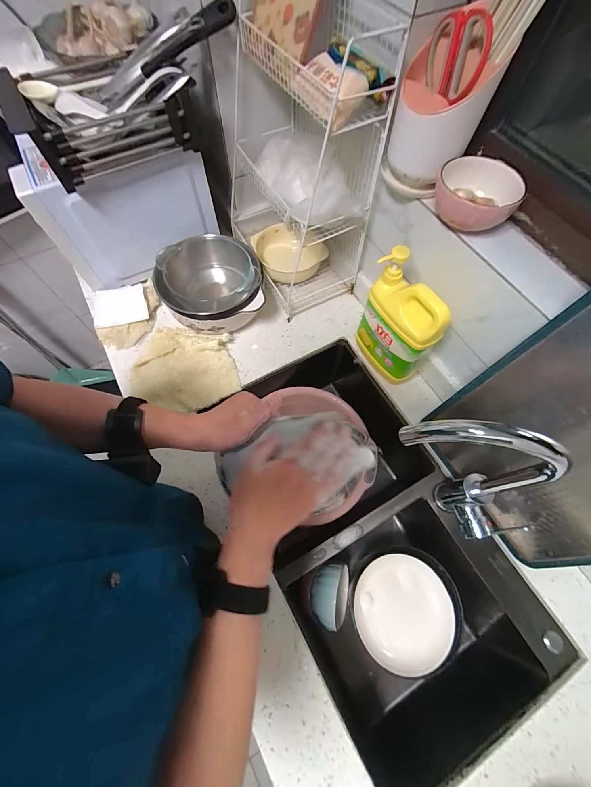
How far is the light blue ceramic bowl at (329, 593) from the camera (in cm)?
62.8
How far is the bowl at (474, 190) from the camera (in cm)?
44.8
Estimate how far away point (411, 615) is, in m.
0.570
